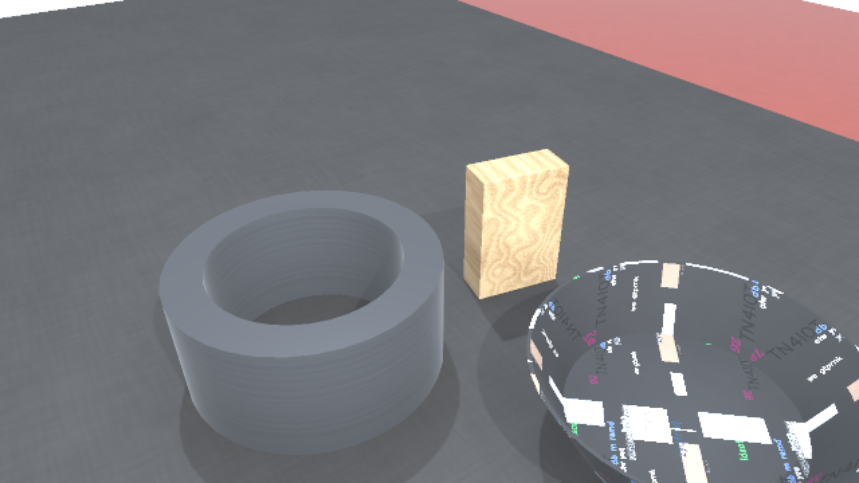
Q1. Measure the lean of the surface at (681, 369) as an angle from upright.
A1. 90°.

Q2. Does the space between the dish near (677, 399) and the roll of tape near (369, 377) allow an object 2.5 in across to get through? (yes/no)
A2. No.

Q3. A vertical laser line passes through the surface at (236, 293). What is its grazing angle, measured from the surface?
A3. 0°.

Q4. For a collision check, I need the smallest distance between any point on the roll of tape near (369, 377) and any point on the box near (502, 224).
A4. 1.0 in.

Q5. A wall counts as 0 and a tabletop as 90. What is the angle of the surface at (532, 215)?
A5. 0°.

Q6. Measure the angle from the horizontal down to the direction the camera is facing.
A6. 34°.

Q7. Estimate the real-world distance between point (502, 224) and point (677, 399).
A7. 3.9 in.

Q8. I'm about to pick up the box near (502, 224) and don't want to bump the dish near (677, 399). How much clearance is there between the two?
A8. 1.5 in.

